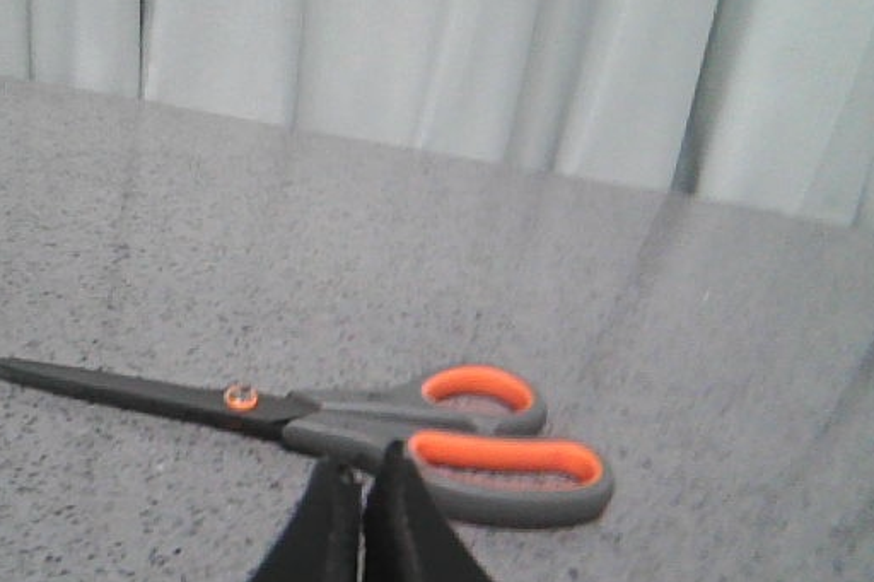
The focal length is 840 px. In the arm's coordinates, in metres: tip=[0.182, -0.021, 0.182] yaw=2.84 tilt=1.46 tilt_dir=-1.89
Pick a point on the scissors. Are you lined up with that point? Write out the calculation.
Scissors: at (384, 424)
Going straight down, the gripper lands: below the picture
Gap right in the picture ≈ 0.022 m
Gap up in the picture ≈ 0.126 m
Picture right, in the arm's axes = (cos(yaw), sin(yaw)) = (cos(2.84), sin(2.84)) = (-0.955, 0.297)
Picture up, in the arm's axes = (-sin(yaw), cos(yaw)) = (-0.297, -0.955)
Move = gap right × picture right + gap up × picture up = 0.022 × (-0.955, 0.297) + 0.126 × (-0.297, -0.955) = (-0.058, -0.114) m
Target = tip + move = (0.182, -0.021) + (-0.058, -0.114) = (0.124, -0.135) m
Length of the move = √((-0.058)² + (-0.114)²) = 0.128 m
Lined up (within 0.02 m)? 0.128 ≥ 0.02, so no
